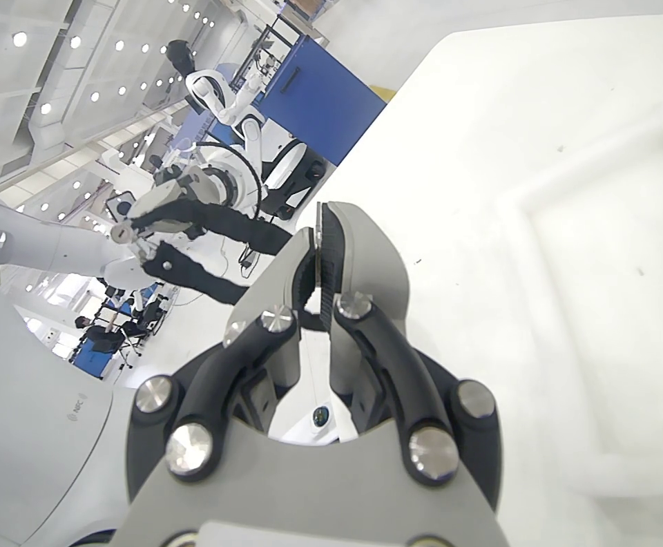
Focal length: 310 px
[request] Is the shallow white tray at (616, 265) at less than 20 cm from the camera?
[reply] no
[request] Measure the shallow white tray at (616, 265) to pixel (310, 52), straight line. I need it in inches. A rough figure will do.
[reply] I get 74 in.
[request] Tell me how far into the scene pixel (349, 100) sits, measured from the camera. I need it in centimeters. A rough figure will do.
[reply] About 178 cm from the camera.
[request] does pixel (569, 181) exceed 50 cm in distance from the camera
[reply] no
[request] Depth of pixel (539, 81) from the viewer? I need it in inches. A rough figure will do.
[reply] Estimated at 16 in.
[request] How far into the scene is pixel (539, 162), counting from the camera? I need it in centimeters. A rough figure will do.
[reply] It's 36 cm away.
